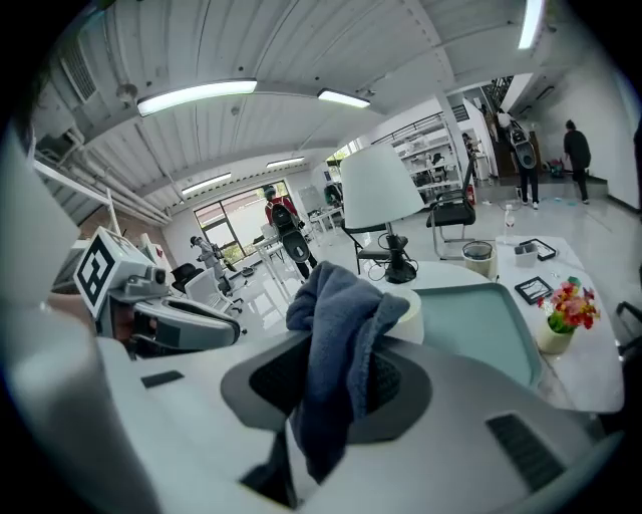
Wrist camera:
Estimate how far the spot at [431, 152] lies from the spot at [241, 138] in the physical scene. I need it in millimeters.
Approximately 3915 mm
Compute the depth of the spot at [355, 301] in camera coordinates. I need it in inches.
Approximately 3.4 in
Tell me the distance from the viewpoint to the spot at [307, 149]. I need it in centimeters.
Approximately 353.5 cm
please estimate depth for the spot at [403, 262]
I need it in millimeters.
Approximately 408 mm
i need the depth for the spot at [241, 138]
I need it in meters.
Approximately 2.239 m
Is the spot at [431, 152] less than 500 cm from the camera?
Yes
